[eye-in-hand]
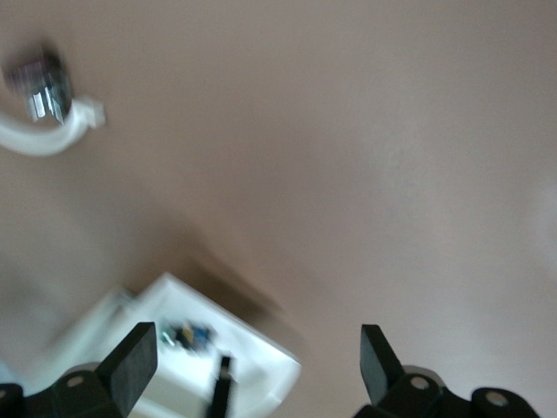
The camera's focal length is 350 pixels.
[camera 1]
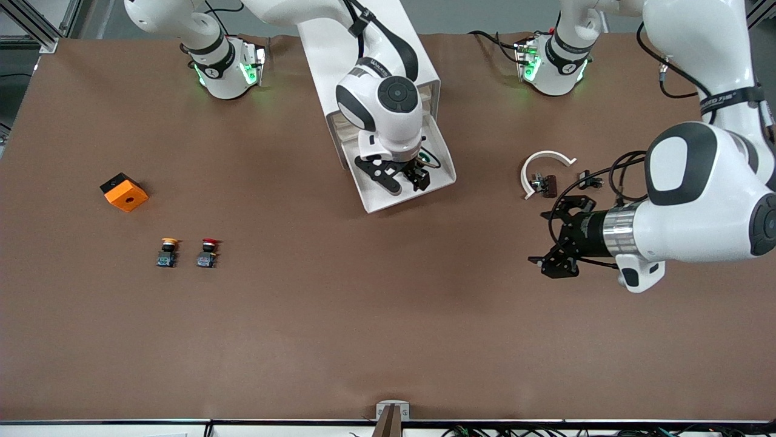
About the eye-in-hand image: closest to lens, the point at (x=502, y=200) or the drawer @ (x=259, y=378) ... point at (x=502, y=200)
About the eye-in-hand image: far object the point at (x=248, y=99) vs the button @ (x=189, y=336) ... button @ (x=189, y=336)
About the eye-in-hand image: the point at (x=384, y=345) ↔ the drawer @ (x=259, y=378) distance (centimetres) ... 54.3
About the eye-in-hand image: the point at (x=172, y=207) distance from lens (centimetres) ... 50.2
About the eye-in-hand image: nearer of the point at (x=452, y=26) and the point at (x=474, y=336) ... point at (x=452, y=26)
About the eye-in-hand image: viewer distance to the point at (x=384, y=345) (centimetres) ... 13.0
